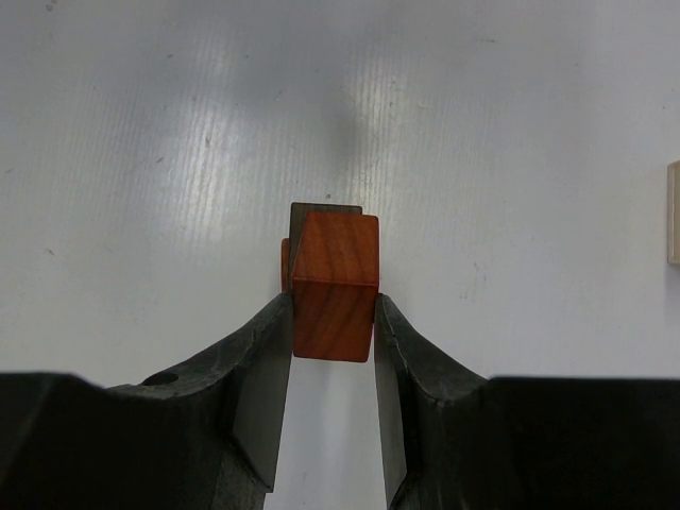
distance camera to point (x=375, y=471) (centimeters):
26.5
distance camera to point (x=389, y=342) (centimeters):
9.9
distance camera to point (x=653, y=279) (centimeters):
29.1
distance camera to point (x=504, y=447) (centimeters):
3.4
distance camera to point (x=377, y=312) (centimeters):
12.8
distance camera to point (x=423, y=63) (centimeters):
29.1
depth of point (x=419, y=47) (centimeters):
29.2
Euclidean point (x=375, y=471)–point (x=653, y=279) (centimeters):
23.3
